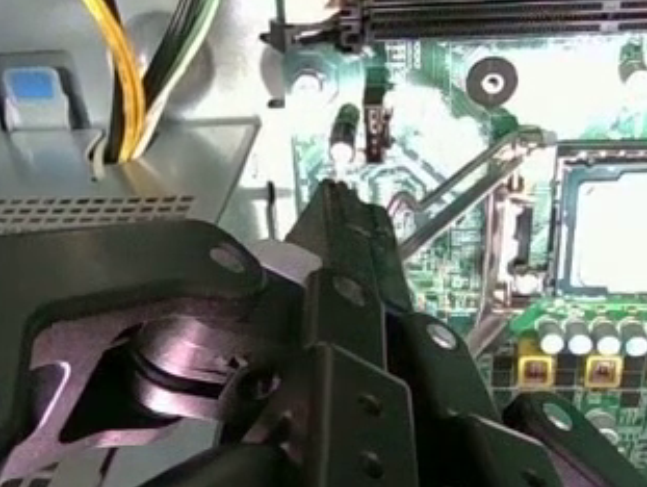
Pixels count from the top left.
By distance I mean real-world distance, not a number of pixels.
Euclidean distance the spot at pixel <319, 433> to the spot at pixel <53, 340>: 3.0 cm
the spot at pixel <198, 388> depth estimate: 11.4 cm
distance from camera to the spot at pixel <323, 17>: 17.5 cm
